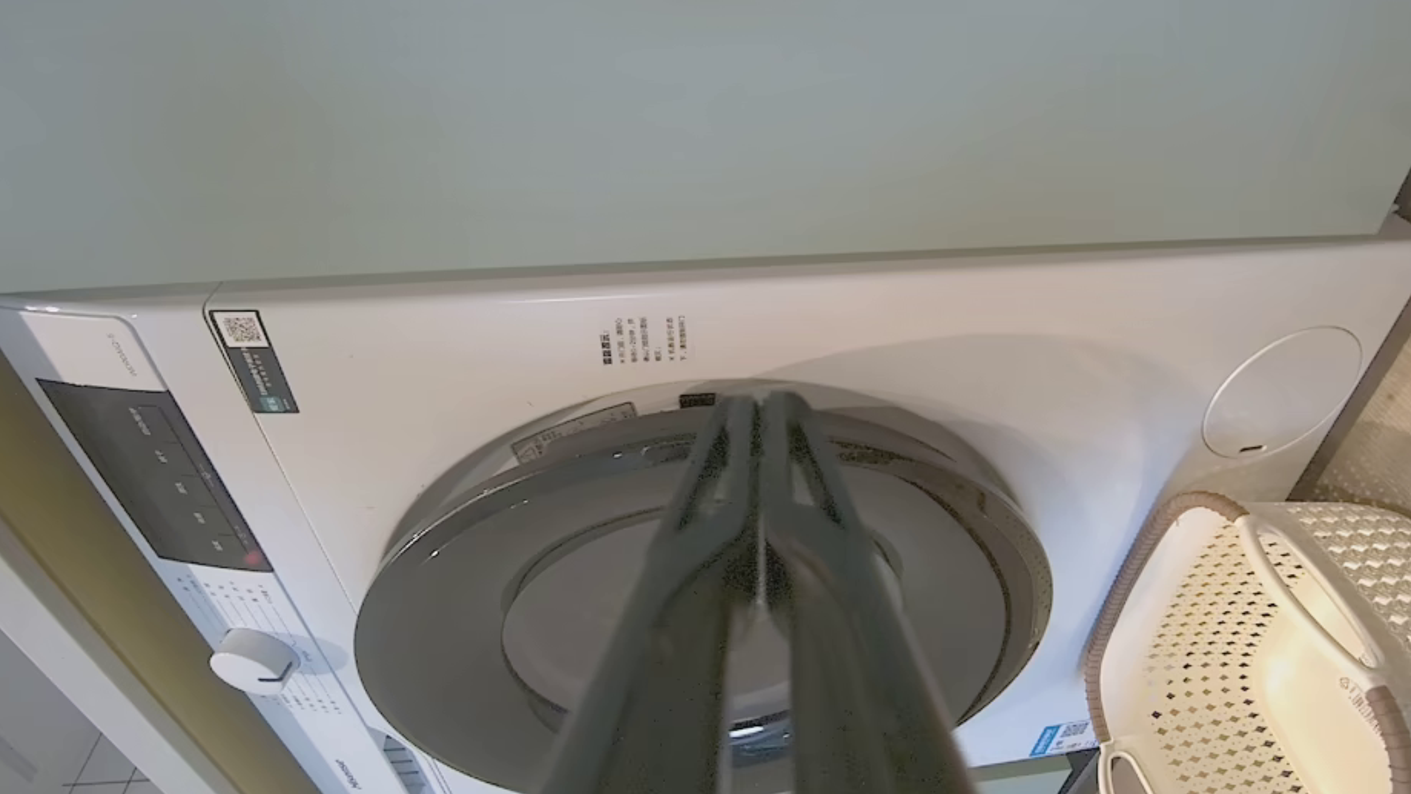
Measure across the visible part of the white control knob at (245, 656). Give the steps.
Actual span ≈ 5.2 cm
Edge pixels: (221, 641), (284, 682)
Apparent span = sqrt((284 - 221)^2 + (682 - 641)^2) = 75 px
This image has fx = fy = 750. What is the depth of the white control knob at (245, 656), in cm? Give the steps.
Distance from the camera = focal length * actual span / apparent span = 750 * 5.2 / 75 = 52.0 cm
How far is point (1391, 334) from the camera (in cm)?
49.0
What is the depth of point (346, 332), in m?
0.367
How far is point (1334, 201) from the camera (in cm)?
40.4
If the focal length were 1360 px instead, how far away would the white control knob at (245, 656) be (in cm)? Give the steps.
Distance from the camera = focal length * actual span / apparent span = 1360 * 5.2 / 75 = 94.3 cm
